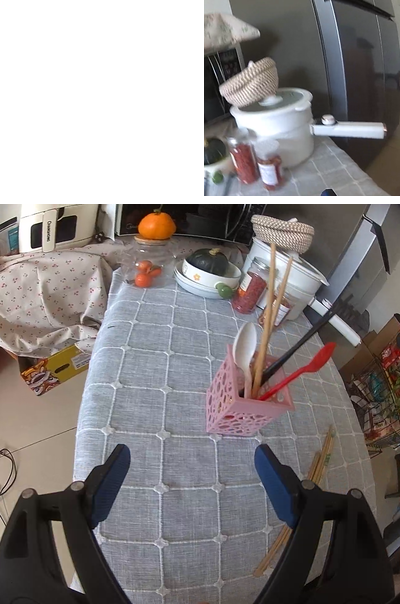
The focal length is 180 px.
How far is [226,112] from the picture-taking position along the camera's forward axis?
2.016ft

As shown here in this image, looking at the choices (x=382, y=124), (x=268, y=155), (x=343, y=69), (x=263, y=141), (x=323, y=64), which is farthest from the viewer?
(x=323, y=64)

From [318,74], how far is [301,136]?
26.1cm

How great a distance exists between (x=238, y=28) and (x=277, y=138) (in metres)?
0.411

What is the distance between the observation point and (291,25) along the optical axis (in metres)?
0.641

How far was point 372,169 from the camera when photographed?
2.745 ft

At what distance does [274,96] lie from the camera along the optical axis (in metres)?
0.497

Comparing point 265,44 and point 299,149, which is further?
point 265,44

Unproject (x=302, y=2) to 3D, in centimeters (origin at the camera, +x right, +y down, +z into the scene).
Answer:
(2.0, -33.7, 57.2)

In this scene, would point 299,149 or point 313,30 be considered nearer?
point 299,149

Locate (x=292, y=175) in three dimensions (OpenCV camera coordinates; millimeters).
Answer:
(-21, 202, 438)

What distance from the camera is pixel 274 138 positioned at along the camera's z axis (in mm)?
419

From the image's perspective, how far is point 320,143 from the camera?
22.53 inches

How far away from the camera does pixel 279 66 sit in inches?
30.03

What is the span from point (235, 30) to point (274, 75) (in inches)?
10.06

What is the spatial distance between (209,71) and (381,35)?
79.2 cm

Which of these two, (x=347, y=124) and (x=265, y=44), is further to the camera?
(x=265, y=44)

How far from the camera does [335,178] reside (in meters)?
0.414

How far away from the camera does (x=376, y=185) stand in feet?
1.221

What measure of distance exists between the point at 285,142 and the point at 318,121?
121 millimetres

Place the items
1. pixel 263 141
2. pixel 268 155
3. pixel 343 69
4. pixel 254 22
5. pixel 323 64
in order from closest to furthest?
pixel 268 155, pixel 263 141, pixel 343 69, pixel 323 64, pixel 254 22

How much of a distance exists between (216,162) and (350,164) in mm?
368

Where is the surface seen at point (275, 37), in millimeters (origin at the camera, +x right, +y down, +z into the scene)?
(-97, -255, 721)
